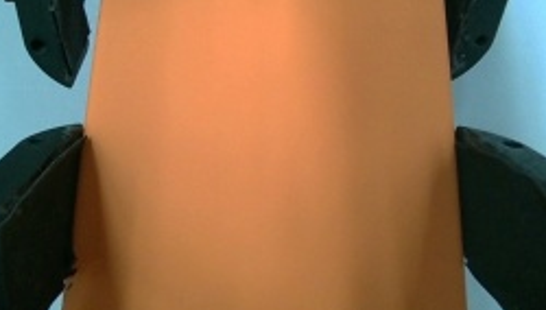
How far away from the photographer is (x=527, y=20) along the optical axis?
0.677 ft

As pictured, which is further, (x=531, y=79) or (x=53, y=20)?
(x=531, y=79)

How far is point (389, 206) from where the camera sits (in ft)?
0.271

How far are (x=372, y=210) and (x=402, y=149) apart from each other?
0.039ft

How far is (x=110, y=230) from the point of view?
77 mm

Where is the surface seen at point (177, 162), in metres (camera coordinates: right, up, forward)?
(-0.016, -0.001, 0.079)

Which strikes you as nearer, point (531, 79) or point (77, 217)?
point (77, 217)

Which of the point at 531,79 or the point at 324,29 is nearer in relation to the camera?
the point at 324,29

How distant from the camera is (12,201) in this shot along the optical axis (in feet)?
0.188

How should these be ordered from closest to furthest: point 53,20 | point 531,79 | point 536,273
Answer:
point 536,273
point 53,20
point 531,79

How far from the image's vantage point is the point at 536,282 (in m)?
0.071

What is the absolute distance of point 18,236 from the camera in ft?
0.191

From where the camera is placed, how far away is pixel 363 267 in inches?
3.17

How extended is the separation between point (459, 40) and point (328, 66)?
42mm

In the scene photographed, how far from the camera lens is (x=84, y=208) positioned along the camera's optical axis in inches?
3.02

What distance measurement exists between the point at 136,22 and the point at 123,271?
0.141 ft

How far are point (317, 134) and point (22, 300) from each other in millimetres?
51

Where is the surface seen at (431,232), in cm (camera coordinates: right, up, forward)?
(2.6, -1.3, 8.3)

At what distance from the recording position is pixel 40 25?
0.097 m

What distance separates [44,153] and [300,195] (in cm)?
4.1

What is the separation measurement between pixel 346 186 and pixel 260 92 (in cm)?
2.1

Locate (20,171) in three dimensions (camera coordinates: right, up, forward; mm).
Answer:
(-36, -2, 65)

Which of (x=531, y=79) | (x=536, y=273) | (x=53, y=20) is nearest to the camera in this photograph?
(x=536, y=273)
